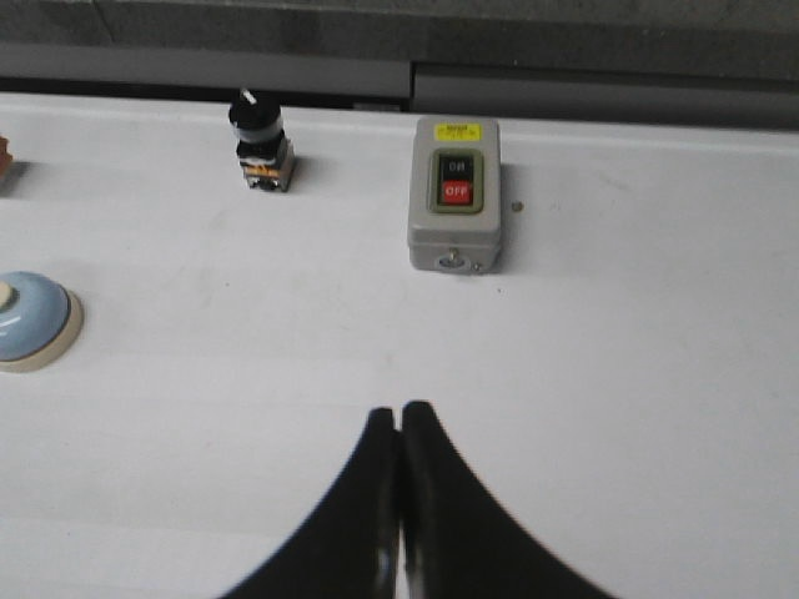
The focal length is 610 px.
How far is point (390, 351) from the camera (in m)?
0.384
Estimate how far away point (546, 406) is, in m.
0.364
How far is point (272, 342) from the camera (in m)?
0.388
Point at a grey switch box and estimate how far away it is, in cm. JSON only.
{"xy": [456, 211], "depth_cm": 37.7}
